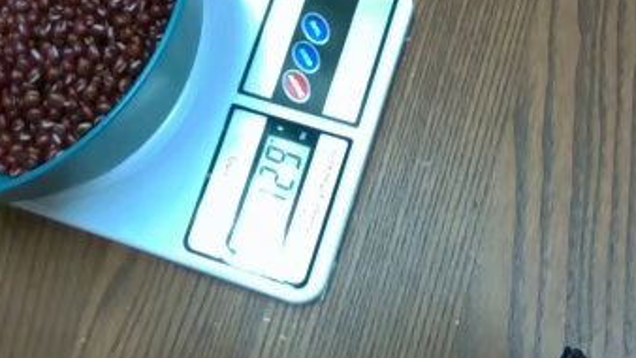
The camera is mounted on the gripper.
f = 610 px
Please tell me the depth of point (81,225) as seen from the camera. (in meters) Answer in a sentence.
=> Point (81,225) appears at a camera distance of 0.266 meters.
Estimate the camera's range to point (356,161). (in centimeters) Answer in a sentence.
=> In this image, the depth of point (356,161) is roughly 26.5 centimeters.
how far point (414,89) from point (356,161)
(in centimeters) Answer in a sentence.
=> From point (414,89) to point (356,161) it is 4.7 centimeters.
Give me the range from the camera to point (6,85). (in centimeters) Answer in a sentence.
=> Along the camera's viewing axis, point (6,85) is 25.4 centimeters out.
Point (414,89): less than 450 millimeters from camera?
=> yes
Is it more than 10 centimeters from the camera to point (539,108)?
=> yes
